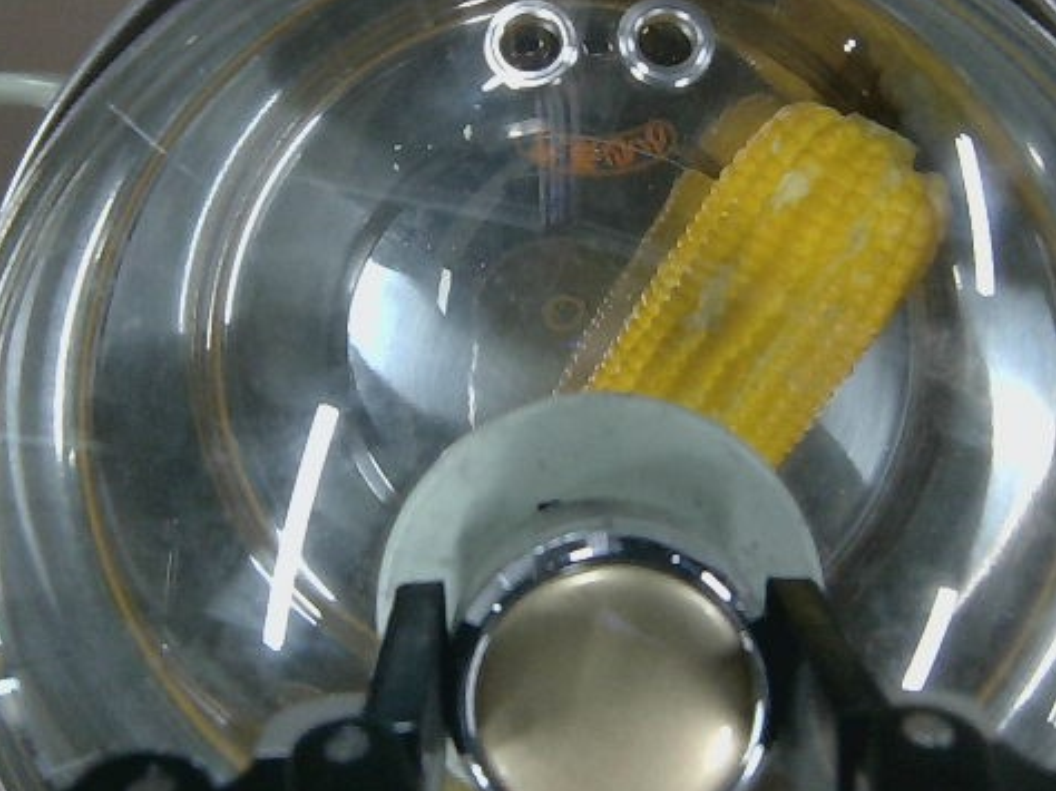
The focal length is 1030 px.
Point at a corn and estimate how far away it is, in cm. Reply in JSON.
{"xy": [787, 266], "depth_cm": 23.4}
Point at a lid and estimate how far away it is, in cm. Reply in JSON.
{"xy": [324, 221], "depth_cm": 25.2}
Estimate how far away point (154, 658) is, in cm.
22.2
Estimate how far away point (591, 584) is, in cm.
14.2
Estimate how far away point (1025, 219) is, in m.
0.220
